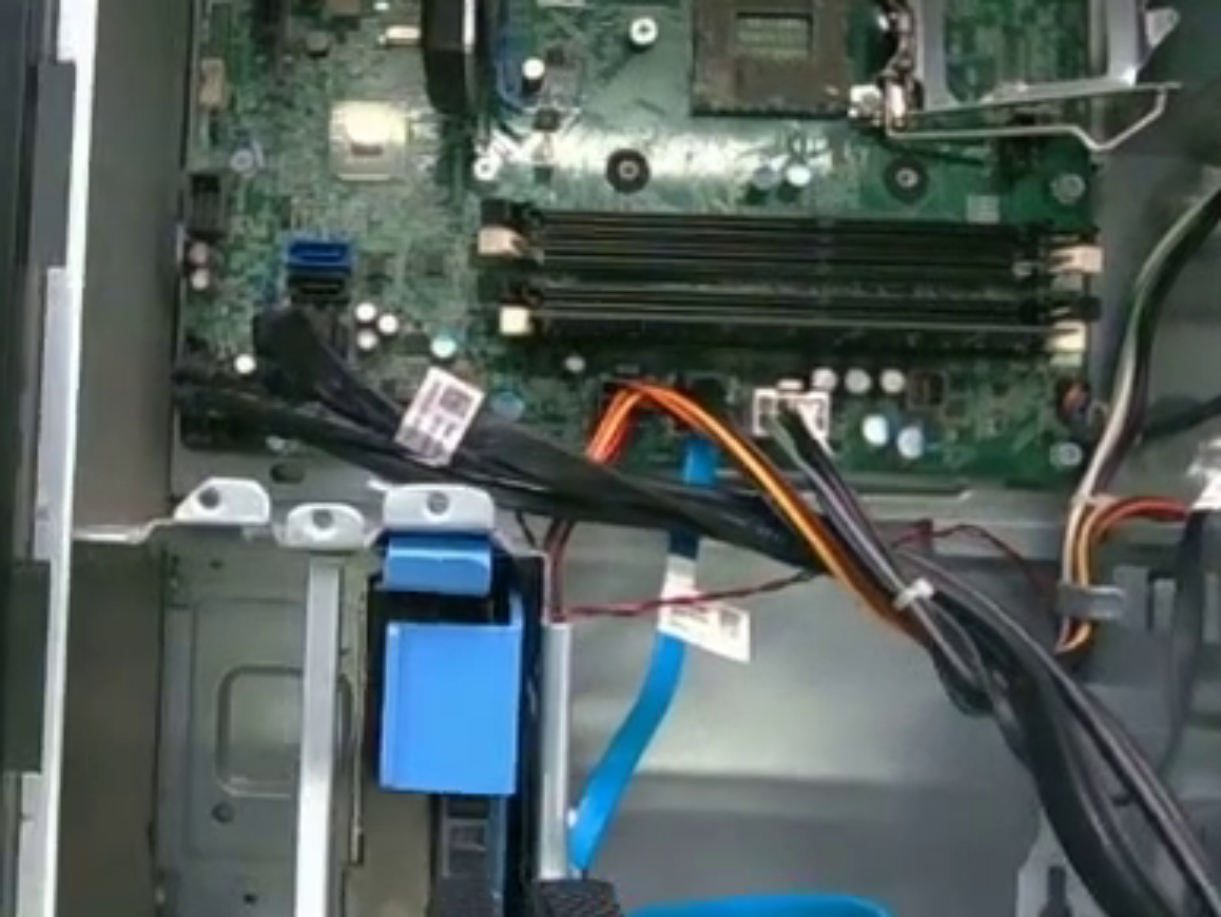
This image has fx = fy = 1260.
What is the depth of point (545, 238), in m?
0.33
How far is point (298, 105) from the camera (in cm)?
34.4
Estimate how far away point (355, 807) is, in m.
0.20
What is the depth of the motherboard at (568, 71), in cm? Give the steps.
Physical size ≈ 22.3 cm
Opposite edges: (198, 61), (1039, 85)
Apparent size = √((1039 − 198)² + (85 − 61)²) = 841 px
Distance = focal length × physical size ÷ apparent size = 1260 × 22.3 ÷ 841 = 33.4 cm
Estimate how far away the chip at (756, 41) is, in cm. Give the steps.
Physical size ≈ 4.1 cm
Opposite edges: (694, 41), (846, 41)
Apparent size = 846 − 694 = 152 px
Distance = focal length × physical size ÷ apparent size = 1260 × 4.1 ÷ 152 = 34.0 cm
